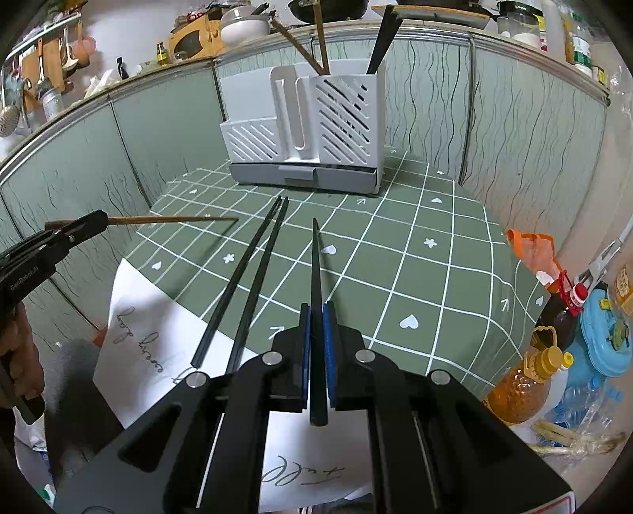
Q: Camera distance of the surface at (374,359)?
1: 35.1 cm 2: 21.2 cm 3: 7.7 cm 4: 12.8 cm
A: 3: 7.7 cm
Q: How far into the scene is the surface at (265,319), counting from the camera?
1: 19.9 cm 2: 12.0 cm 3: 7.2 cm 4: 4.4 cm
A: 1: 19.9 cm
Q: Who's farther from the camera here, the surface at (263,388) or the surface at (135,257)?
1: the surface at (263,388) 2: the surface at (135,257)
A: 2: the surface at (135,257)
